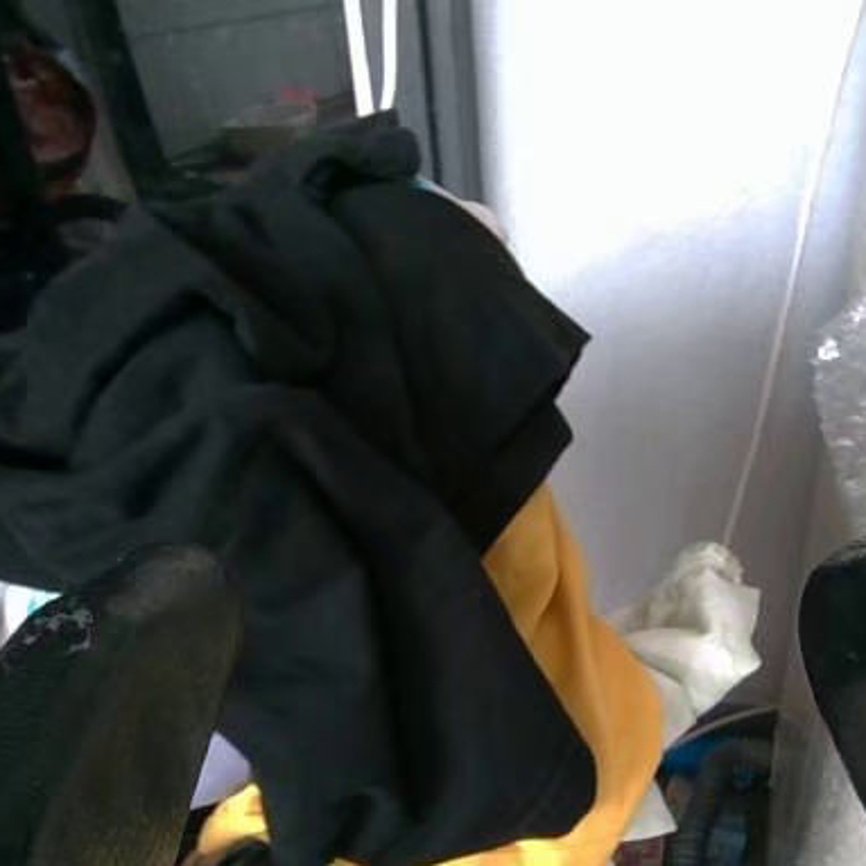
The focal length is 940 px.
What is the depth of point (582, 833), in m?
0.338
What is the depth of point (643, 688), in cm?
36.4
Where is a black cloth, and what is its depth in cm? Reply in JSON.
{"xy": [304, 374], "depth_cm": 29.2}
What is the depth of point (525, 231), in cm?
90.1
